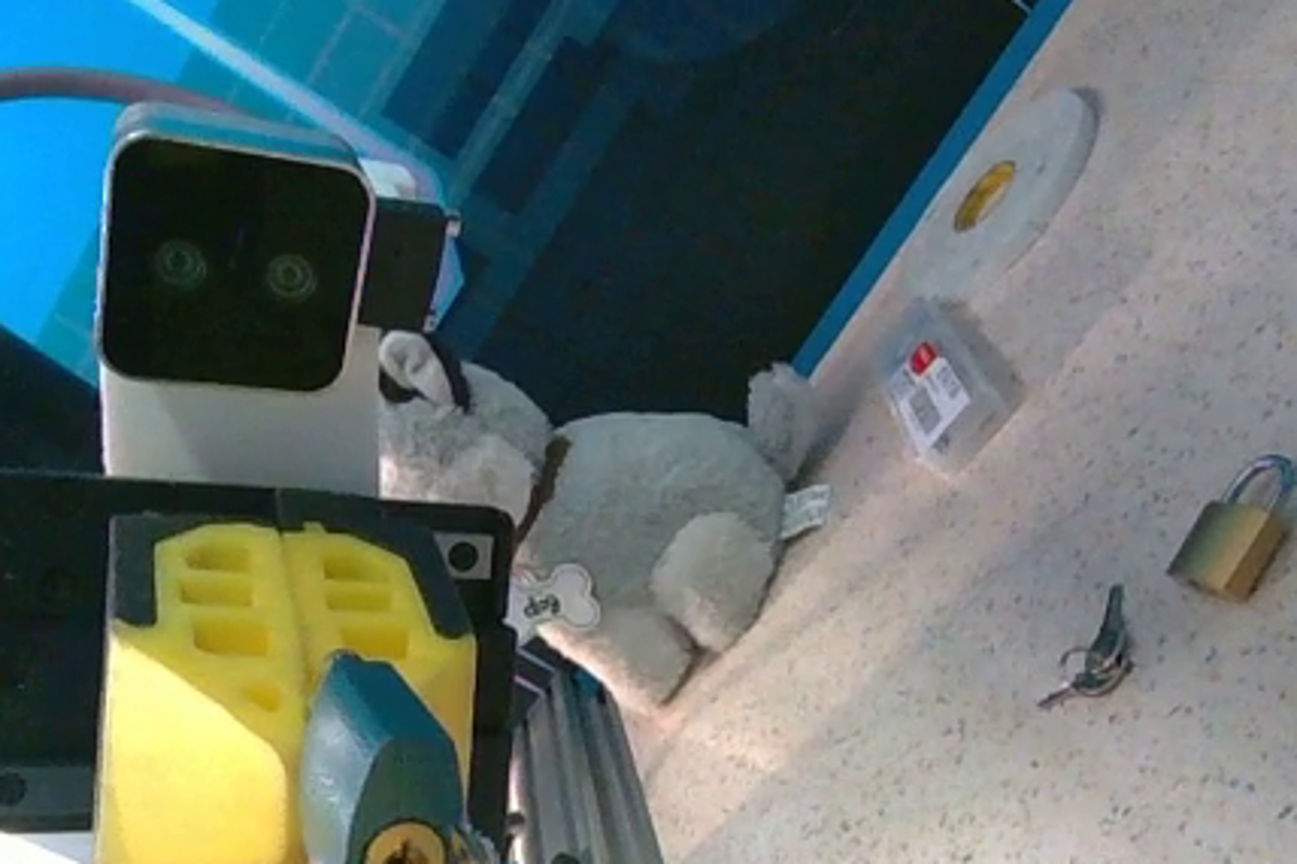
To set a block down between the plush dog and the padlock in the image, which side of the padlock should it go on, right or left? left
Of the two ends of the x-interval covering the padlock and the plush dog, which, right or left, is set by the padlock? right
